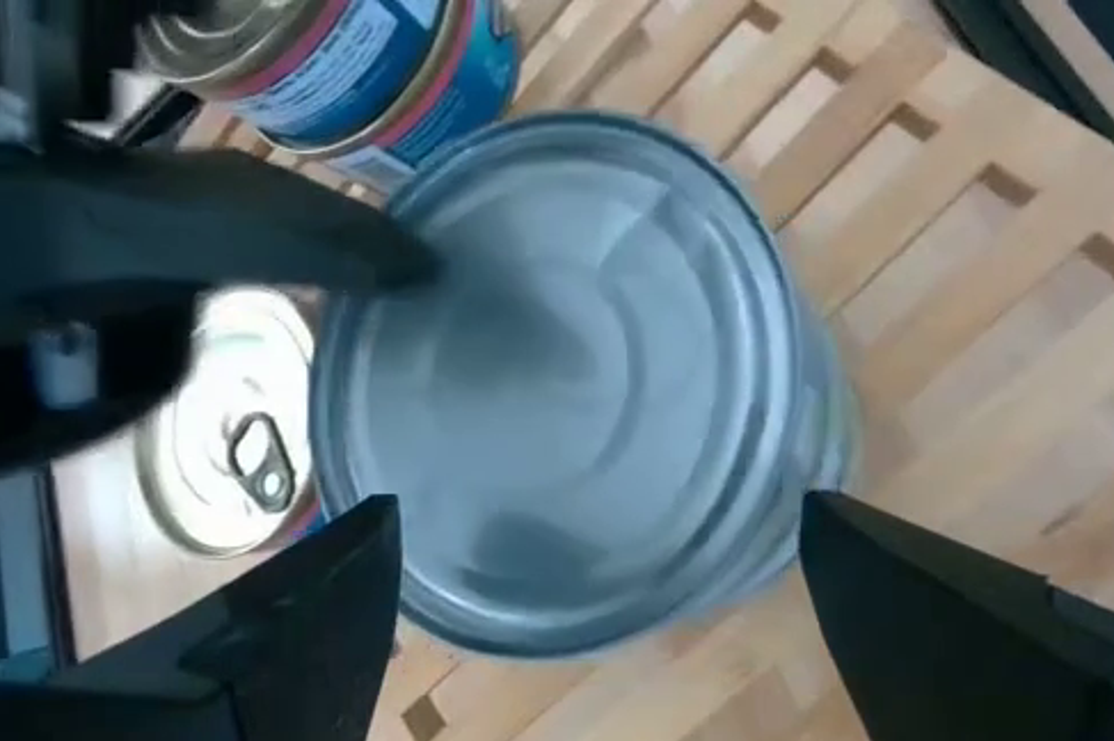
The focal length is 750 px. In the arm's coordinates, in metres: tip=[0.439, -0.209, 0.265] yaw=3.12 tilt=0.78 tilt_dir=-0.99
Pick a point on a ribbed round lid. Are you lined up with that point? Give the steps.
Ribbed round lid: at (573, 376)
Going straight down, the gripper lands at: (608, 540)
Offset right in the picture: about -0.004 m
Offset up in the picture: about 0.025 m
Picture right, in the arm's axes = (cos(yaw), sin(yaw)) = (cos(3.12), sin(3.12)) = (-1.000, 0.022)
Picture up, in the arm's axes = (-sin(yaw), cos(yaw)) = (-0.022, -1.000)
Move = offset right * picture right + offset up * picture up = -0.004 * (-1.000, 0.022) + 0.025 * (-0.022, -1.000) = (0.003, -0.025) m
Goal = tip + move = (0.439, -0.209) + (0.003, -0.025) = (0.442, -0.234) m
Length of the move = sqrt(0.003^2 + (-0.025)^2) = 0.025 m
Lined up (within 0.02 m)? 0.025 >= 0.02, so no
